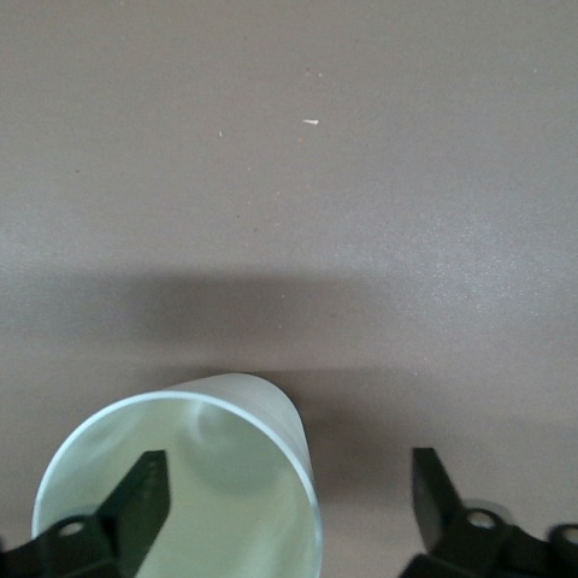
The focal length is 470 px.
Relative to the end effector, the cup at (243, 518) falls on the left.
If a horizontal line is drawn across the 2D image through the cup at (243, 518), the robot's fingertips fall above it.
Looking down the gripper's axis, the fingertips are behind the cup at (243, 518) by 0.02 m.
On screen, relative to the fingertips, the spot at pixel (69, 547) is lower.
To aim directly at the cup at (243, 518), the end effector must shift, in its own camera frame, down.
